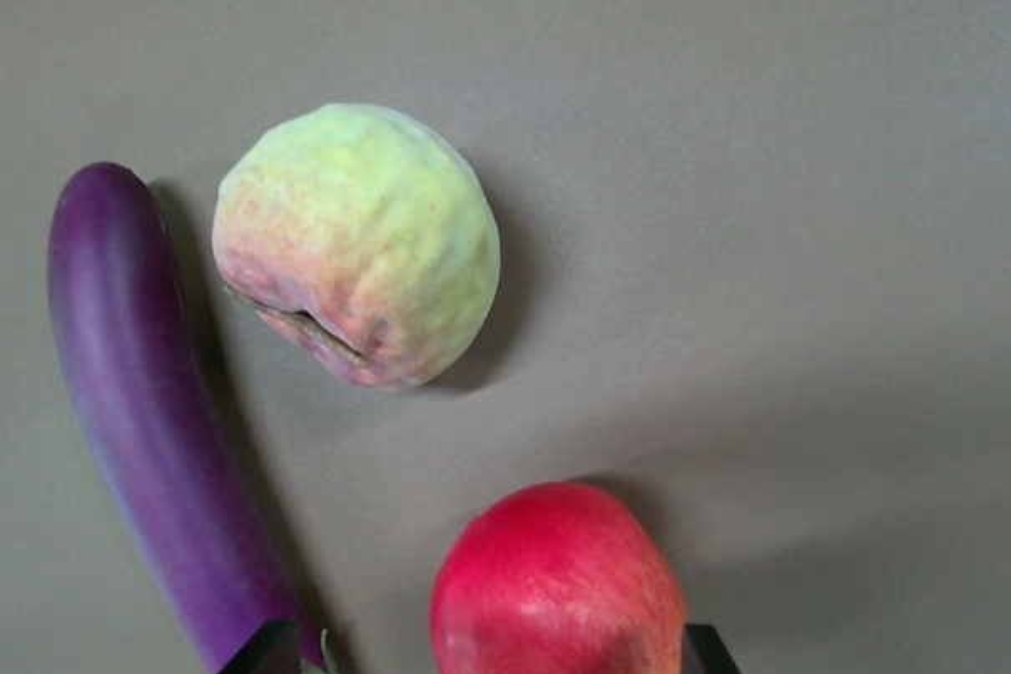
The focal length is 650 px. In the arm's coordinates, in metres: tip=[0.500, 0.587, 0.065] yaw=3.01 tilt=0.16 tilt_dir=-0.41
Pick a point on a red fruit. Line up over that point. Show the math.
Red fruit: pixel (558, 614)
Where the gripper would land: (496, 639)
Gap right in the picture ≈ 0.017 m
Gap up in the picture ≈ 0.008 m
Picture right, in the arm's axes = (cos(yaw), sin(yaw)) = (cos(3.01), sin(3.01)) = (-0.991, 0.131)
Picture up, in the arm's axes = (-sin(yaw), cos(yaw)) = (-0.131, -0.991)
Move = gap right × picture right + gap up × picture up = 0.017 × (-0.991, 0.131) + 0.008 × (-0.131, -0.991) = (-0.018, -0.006) m
New position = tip + move = (0.500, 0.587) + (-0.018, -0.006) = (0.482, 0.581) m
Length of the move = √((-0.018)² + (-0.006)²) = 0.019 m
Lined up before moving (within 0.02 m)? 0.019 < 0.02, so yes
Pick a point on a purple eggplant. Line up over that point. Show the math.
Purple eggplant: pixel (121, 326)
Where the gripper would land: (496, 639)
Gap right in the picture ≈ -0.127 m
Gap up in the picture ≈ 0.082 m
Picture right, in the arm's axes = (cos(yaw), sin(yaw)) = (cos(3.01), sin(3.01)) = (-0.991, 0.131)
Picture up, in the arm's axes = (-sin(yaw), cos(yaw)) = (-0.131, -0.991)
Move = gap right × picture right + gap up × picture up = -0.127 × (-0.991, 0.131) + 0.082 × (-0.131, -0.991) = (0.115, -0.098) m
New position = tip + move = (0.500, 0.587) + (0.115, -0.098) = (0.615, 0.489) m
Length of the move = √(0.115² + (-0.098)²) = 0.151 m
Lined up before moving (within 0.02 m)? 0.151 ≥ 0.02, so no
